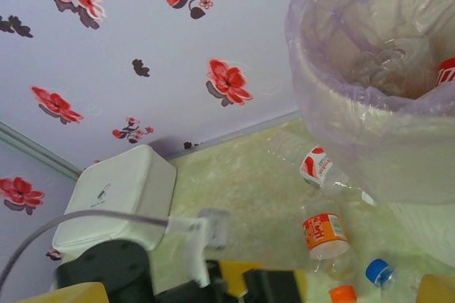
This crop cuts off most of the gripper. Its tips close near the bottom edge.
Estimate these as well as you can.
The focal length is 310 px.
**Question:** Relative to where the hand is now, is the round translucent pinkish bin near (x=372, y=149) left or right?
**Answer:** Right.

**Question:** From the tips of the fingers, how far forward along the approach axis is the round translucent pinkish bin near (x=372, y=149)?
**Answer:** ~8.9 cm.

